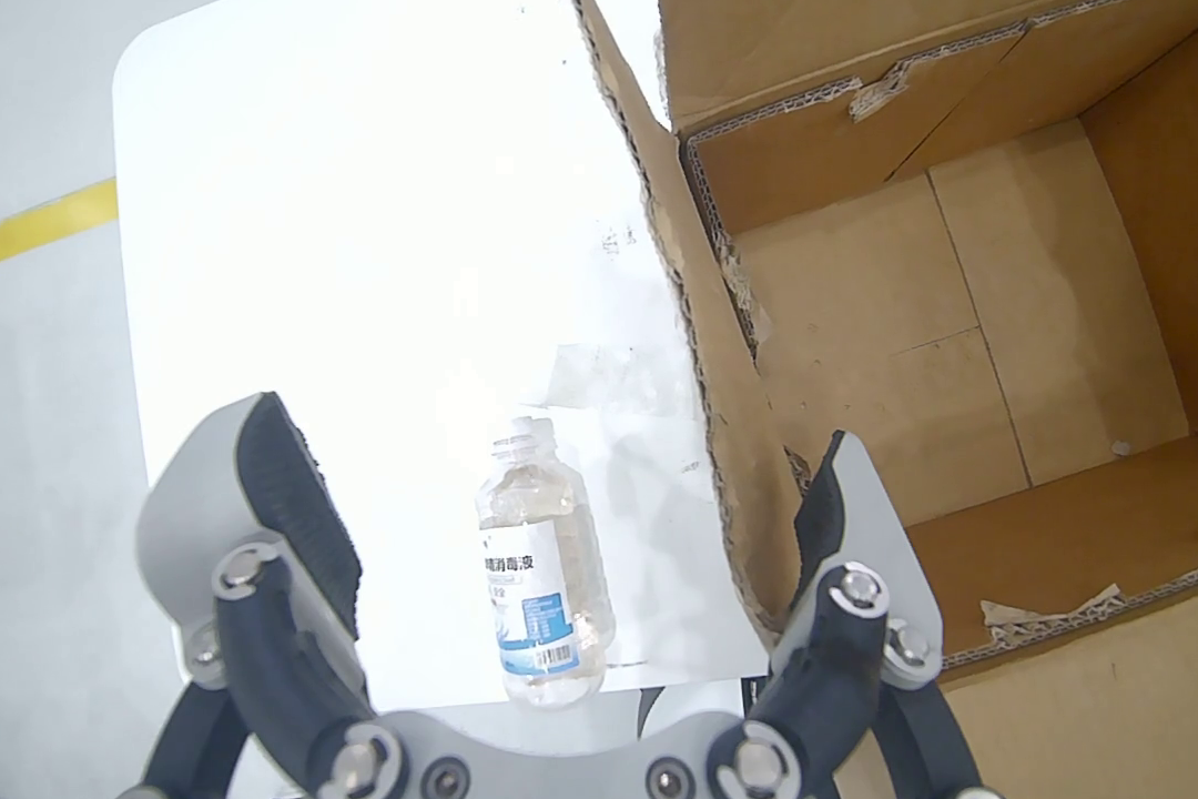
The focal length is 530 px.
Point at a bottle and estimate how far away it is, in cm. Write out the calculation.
Location: (547, 589)
Opposite edges: (521, 417), (567, 704)
Span in pixels = sqrt((567 - 521)^2 + (704 - 417)^2) = 291 px
Real span ≈ 17.9 cm
Distance = focal length * real span / span in pixels = 530 * 17.9 / 291 = 32.6 cm
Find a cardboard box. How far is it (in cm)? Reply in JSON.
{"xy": [971, 191], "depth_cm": 33.7}
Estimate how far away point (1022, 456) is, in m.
0.330
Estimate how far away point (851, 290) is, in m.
0.348
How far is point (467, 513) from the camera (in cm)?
38.6
